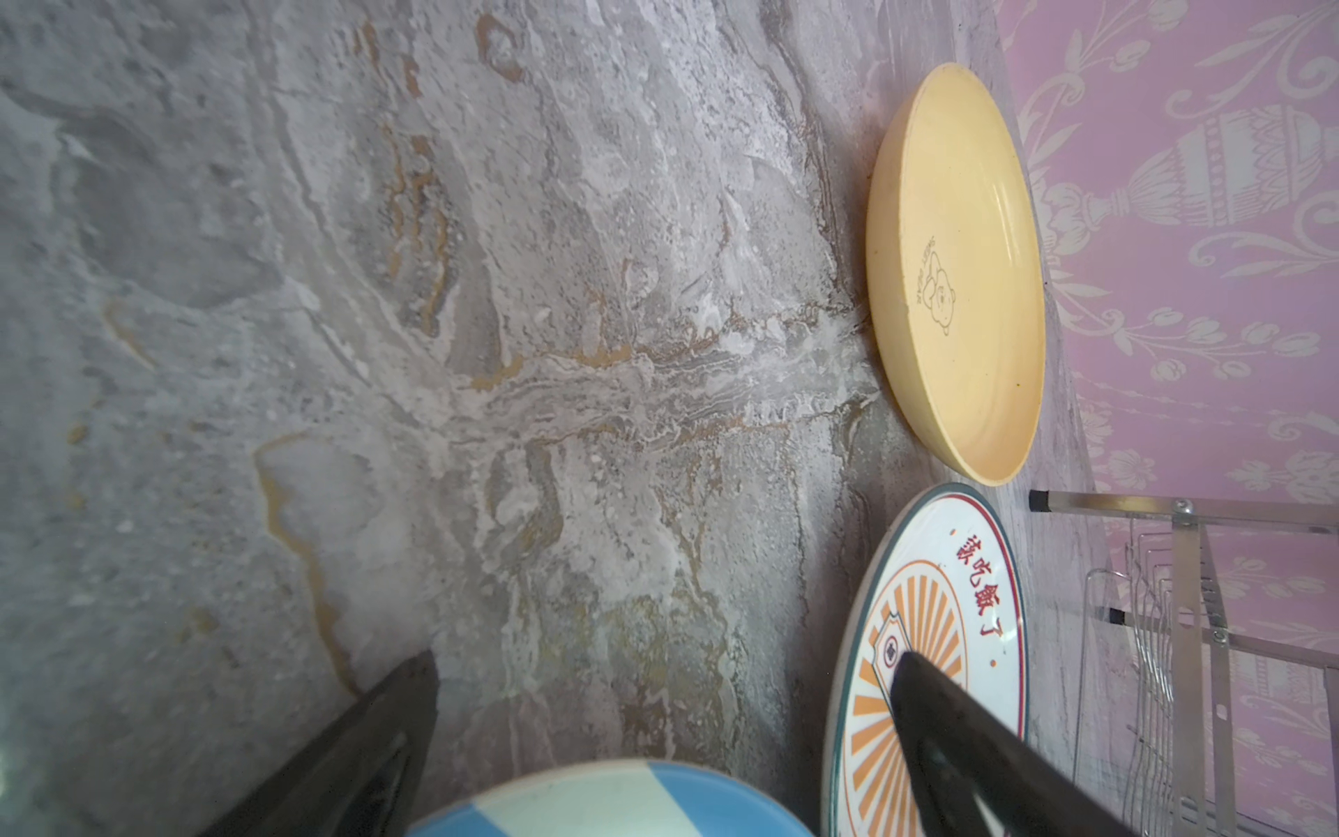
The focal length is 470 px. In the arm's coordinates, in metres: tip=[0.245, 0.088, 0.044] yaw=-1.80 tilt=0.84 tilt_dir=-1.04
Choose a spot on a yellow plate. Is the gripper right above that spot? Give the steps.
Yellow plate: pixel (950, 234)
Where the gripper would land: (574, 629)
Error right in the image ≈ 0.241 m
Error up in the image ≈ 0.160 m
Image right, in the arm's axes = (cos(yaw), sin(yaw)) = (cos(-1.80), sin(-1.80)) = (-0.227, -0.974)
Image up, in the arm's axes = (-sin(yaw), cos(yaw)) = (0.974, -0.227)
Move = error right * image right + error up * image up = 0.241 * (-0.227, -0.974) + 0.160 * (0.974, -0.227) = (0.101, -0.271) m
New position = tip + move = (0.245, 0.088) + (0.101, -0.271) = (0.346, -0.183) m
Distance to move = sqrt(0.101^2 + (-0.271)^2) = 0.289 m
Lined up (within 0.02 m)? 0.289 >= 0.02, so no
